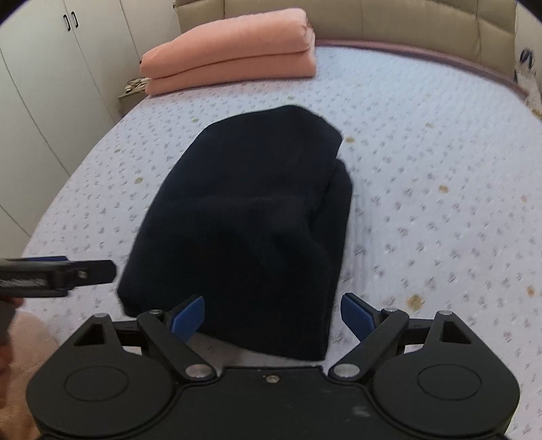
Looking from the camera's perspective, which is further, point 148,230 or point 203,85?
point 203,85

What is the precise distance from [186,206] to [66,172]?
143.5 cm

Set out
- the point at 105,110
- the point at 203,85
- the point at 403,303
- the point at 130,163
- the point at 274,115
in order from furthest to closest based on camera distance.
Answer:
1. the point at 105,110
2. the point at 203,85
3. the point at 130,163
4. the point at 274,115
5. the point at 403,303

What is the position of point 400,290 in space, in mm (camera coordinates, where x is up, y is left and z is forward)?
(-65, -144, 255)

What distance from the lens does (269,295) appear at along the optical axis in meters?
0.22

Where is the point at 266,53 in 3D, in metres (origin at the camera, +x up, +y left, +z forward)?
(0.544, 0.025, 0.616)

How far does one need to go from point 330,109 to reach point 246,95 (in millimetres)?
249

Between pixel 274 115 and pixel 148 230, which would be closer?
pixel 148 230

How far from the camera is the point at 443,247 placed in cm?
27.5

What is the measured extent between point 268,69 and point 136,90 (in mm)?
1072

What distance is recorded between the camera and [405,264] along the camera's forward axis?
273mm

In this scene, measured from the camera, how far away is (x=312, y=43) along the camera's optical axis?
2.026 feet

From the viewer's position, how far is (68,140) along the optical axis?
102.1cm

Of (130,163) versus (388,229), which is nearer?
(388,229)

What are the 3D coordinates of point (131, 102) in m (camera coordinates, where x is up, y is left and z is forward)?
(0.851, 0.926, 1.273)

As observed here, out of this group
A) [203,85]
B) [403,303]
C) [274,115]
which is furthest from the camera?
[203,85]

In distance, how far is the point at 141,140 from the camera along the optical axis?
0.56m

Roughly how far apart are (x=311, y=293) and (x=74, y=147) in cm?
160.9

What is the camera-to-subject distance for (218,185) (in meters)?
0.28

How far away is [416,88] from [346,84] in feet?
0.77

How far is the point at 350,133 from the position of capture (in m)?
0.45

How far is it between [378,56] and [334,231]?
98.6cm

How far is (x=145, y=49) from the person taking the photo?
4.075 ft
